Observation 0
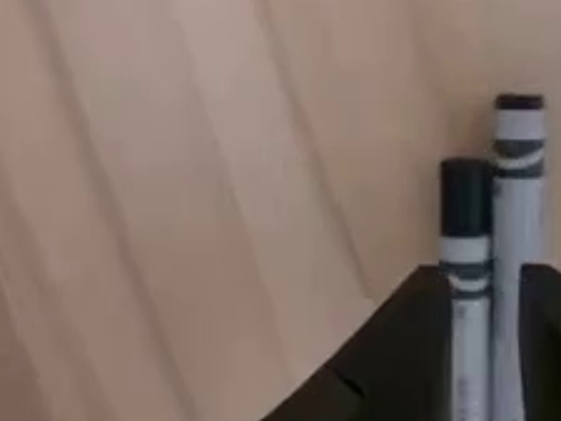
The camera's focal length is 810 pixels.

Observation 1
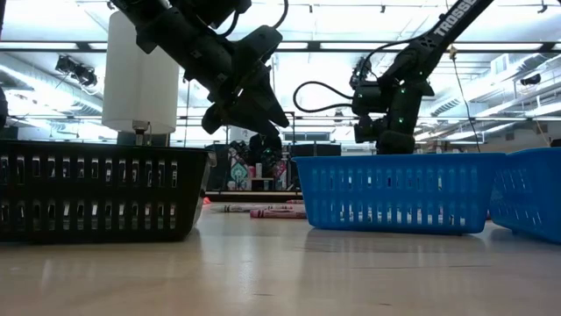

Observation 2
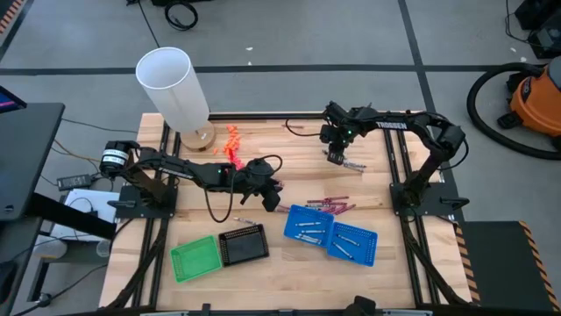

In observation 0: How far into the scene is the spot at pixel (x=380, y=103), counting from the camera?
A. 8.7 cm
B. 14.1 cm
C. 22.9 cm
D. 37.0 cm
B
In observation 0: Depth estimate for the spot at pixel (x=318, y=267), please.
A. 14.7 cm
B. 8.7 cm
A
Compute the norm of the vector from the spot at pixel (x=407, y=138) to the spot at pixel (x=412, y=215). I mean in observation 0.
1.4 cm
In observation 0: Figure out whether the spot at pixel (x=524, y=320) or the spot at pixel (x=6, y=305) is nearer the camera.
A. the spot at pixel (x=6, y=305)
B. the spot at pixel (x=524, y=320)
B
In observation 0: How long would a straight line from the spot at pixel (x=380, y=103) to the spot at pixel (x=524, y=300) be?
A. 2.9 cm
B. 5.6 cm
B
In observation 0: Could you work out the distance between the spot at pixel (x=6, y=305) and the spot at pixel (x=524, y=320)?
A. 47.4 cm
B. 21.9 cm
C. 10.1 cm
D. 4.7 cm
C
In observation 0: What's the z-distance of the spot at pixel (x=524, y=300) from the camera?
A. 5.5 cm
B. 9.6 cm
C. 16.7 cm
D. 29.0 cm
B
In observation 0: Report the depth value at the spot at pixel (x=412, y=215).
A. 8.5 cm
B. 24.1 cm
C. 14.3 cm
C
